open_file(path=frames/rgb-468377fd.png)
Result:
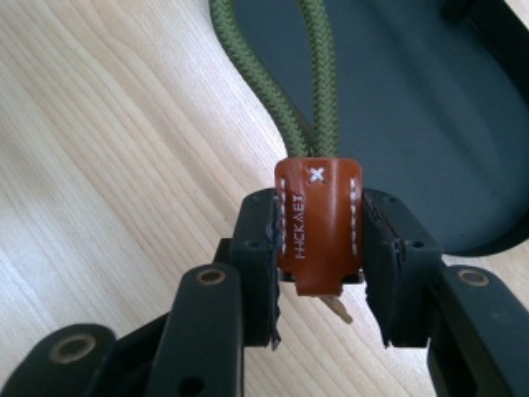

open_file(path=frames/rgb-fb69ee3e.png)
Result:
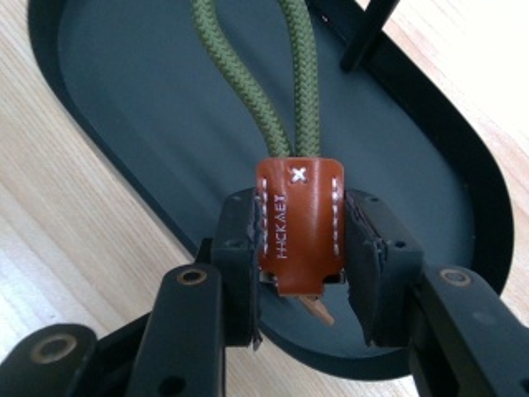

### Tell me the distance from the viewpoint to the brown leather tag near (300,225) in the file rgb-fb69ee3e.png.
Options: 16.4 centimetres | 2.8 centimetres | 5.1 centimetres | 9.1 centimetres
9.1 centimetres

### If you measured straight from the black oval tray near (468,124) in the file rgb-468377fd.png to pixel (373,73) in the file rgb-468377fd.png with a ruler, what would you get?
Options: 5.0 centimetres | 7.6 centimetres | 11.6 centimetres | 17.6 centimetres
7.6 centimetres

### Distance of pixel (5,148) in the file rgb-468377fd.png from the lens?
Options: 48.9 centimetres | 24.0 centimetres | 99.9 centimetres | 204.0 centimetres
24.0 centimetres

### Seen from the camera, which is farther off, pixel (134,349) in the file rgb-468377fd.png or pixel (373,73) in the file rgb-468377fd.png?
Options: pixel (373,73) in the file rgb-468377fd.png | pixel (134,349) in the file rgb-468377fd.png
pixel (373,73) in the file rgb-468377fd.png

